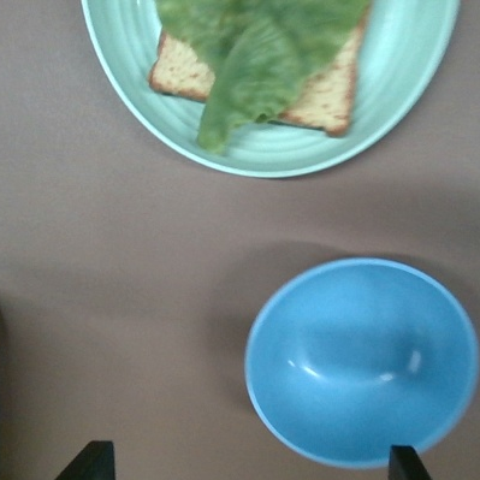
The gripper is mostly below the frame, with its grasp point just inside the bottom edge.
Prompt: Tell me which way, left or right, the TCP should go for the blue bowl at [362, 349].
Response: right

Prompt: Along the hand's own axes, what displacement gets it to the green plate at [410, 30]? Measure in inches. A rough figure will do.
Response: right 3 in; up 8 in; forward 4 in

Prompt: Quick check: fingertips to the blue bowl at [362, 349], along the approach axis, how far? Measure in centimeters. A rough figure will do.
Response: 16 cm

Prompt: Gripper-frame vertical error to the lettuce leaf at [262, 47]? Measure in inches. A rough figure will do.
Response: up 7 in

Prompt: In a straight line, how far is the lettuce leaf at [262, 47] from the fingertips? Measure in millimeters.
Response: 201 mm

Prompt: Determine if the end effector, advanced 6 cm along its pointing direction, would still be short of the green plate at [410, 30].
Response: yep

